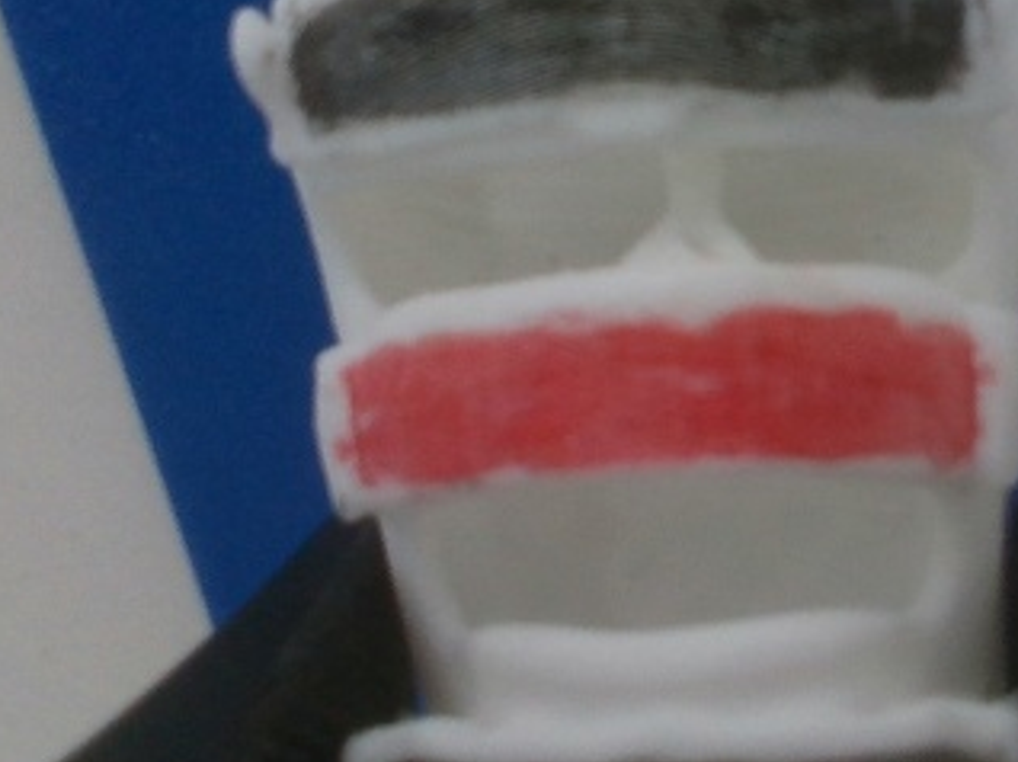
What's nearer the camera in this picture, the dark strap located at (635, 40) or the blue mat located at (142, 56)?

The dark strap

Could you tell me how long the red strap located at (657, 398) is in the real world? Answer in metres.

0.036 m

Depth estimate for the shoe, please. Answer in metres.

0.079 m

